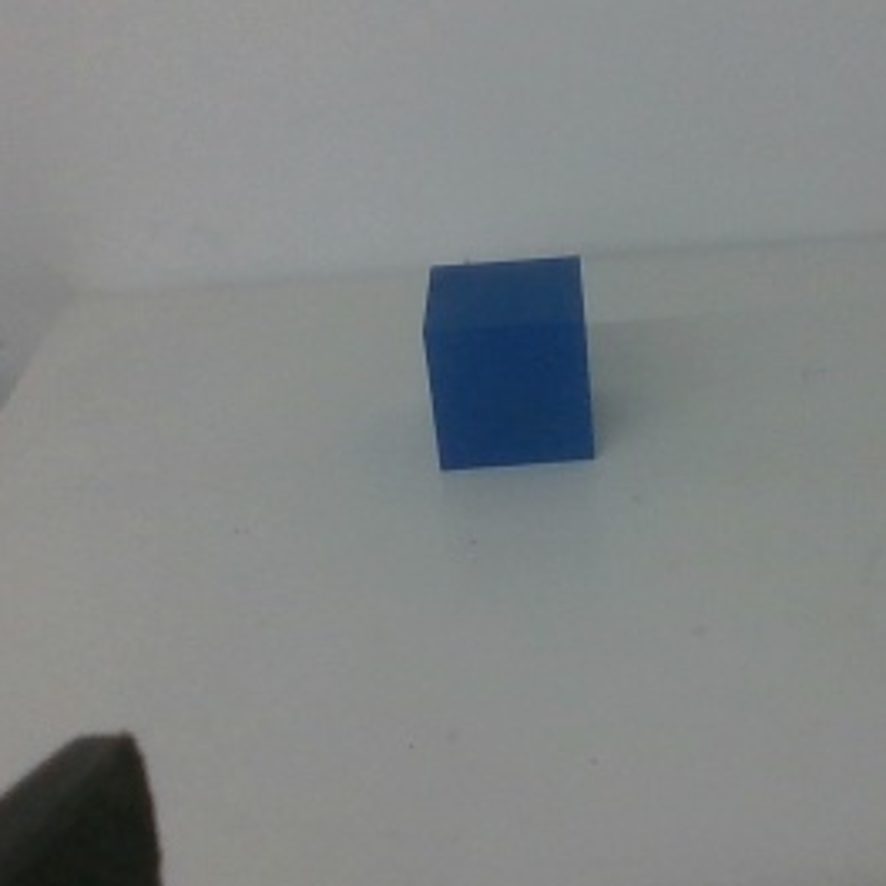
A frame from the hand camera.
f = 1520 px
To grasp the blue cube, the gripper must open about 49 mm.
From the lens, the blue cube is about 478 mm away.
